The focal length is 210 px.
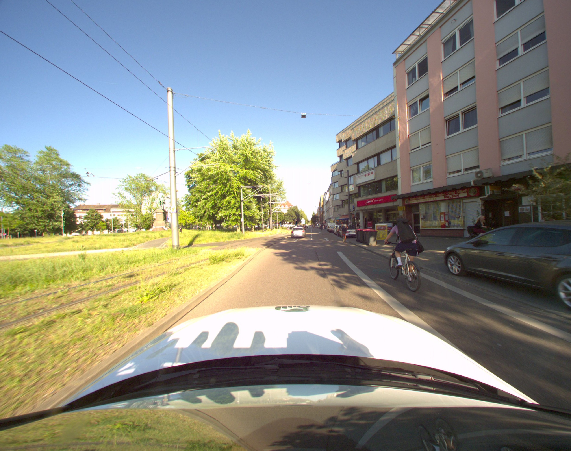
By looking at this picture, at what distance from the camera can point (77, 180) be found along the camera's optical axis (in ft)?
176

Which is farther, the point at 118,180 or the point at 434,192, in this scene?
the point at 118,180

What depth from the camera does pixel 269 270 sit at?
24.1ft

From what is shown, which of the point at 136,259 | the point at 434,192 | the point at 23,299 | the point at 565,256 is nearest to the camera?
the point at 565,256

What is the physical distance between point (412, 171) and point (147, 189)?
8606 cm

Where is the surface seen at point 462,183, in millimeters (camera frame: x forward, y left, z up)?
(14130, -11432, 2631)

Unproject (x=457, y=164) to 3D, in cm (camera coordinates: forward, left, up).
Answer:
(1571, -1237, 432)

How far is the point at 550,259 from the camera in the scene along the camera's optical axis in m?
3.70

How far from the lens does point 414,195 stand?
18960mm

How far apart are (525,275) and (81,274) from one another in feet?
39.5

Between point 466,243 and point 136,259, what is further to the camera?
point 136,259

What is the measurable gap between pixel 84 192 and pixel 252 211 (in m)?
53.0

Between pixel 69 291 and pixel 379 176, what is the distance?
32541 mm

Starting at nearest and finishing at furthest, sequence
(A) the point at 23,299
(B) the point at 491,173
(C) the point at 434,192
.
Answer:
1. (A) the point at 23,299
2. (B) the point at 491,173
3. (C) the point at 434,192

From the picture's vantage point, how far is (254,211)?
32741 millimetres

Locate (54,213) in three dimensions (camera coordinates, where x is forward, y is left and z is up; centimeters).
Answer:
(4867, 5356, 241)

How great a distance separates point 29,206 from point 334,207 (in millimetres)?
75840

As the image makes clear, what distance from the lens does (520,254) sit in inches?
167

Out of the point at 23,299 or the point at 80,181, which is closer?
the point at 23,299

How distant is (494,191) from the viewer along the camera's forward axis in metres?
12.9

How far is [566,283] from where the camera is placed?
3.59 meters

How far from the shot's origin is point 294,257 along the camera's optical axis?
10.2 m

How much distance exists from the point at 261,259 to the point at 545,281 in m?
8.53
